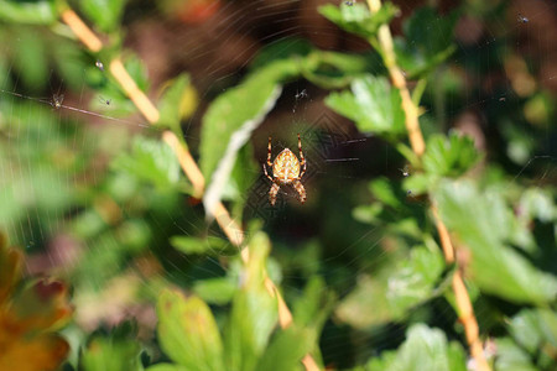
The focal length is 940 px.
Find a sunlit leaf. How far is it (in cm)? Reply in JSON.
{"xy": [237, 124], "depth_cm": 26.3}
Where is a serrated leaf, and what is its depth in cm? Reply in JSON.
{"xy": [392, 289], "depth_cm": 31.1}
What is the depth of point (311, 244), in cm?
40.7
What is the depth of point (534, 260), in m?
0.286
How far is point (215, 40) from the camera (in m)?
0.426
